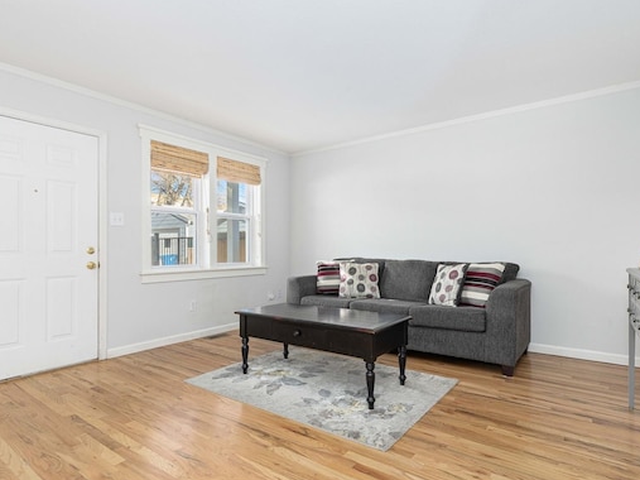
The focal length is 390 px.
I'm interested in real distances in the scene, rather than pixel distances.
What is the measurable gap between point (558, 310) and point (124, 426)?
141 inches

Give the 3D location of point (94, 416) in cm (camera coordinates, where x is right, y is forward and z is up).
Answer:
(-135, 239, -105)

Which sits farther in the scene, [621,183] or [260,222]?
[260,222]

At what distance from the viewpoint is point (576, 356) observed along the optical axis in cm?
345

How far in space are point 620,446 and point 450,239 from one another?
2537 millimetres

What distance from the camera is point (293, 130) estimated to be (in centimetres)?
462

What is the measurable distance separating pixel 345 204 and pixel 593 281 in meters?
2.83

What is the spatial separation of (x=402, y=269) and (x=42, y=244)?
3.28m

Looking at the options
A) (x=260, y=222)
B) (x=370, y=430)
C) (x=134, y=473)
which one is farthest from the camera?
(x=260, y=222)

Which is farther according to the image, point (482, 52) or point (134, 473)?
point (482, 52)

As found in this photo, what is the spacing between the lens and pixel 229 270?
188 inches

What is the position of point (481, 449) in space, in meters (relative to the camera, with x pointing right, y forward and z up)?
(0.80, 1.92, -1.04)

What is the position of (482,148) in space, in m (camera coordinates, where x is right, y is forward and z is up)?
(1.68, 4.02, 0.94)

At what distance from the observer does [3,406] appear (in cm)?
256

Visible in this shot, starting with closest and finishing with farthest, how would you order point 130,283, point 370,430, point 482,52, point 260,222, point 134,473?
1. point 134,473
2. point 370,430
3. point 482,52
4. point 130,283
5. point 260,222

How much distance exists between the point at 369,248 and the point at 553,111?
238 cm

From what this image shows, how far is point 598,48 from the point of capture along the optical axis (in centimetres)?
267

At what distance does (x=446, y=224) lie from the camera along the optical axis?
14.0ft

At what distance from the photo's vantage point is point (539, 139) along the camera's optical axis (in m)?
3.69

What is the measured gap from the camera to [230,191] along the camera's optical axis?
196 inches

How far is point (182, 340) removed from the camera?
4.21 m

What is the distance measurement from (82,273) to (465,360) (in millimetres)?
3415

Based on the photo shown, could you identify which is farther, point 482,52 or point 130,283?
point 130,283
